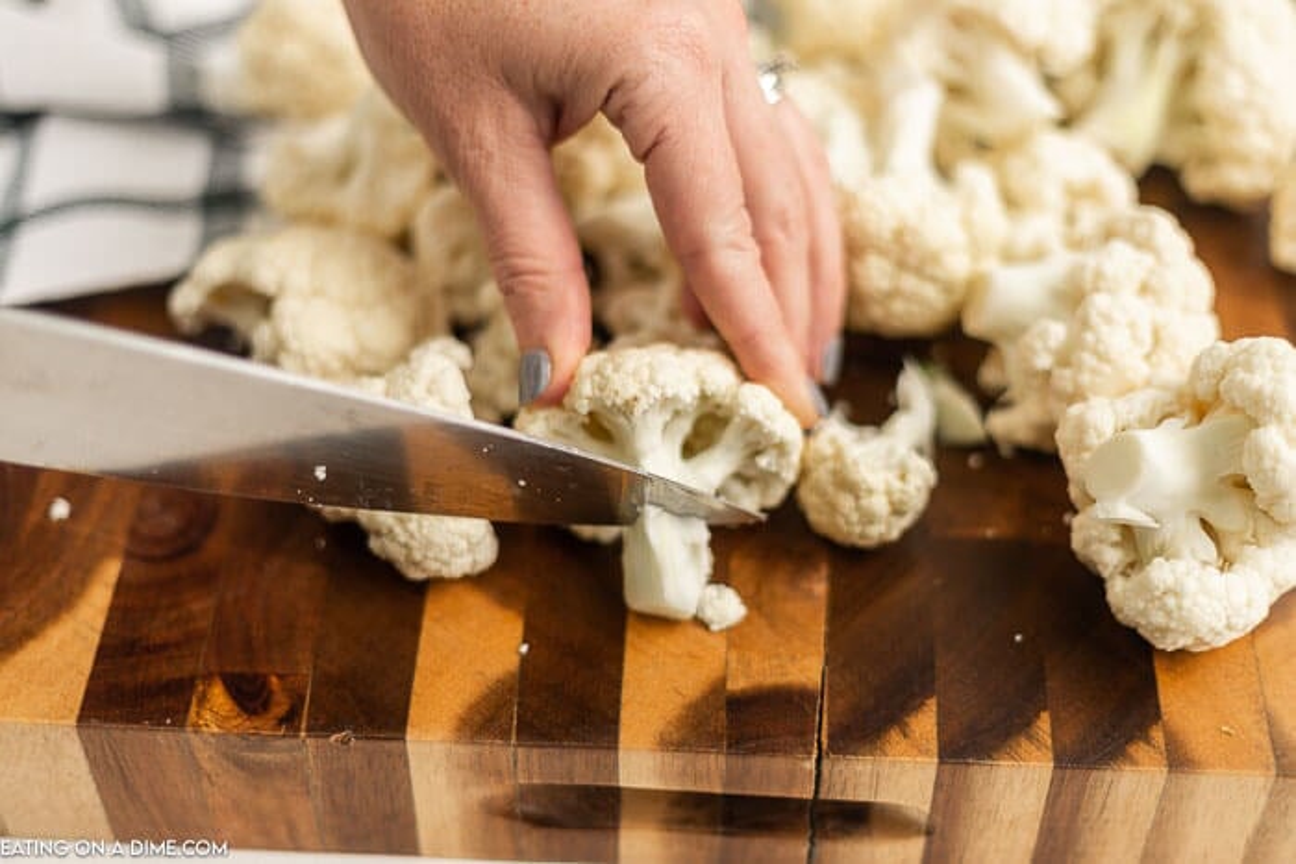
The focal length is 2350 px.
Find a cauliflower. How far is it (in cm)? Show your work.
Position in the image: (682, 448)
Edges: (645, 348), (697, 611)
Size in the image = sqrt((697 - 645)**2 + (611 - 348)**2) = 268 px
True size ~ 5.7 cm
Distance from the camera = focal length * true size / size in the image = 2350 * 5.7 / 268 = 50.0 cm
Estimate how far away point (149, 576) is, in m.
0.516
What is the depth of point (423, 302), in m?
0.548
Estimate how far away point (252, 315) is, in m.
0.556
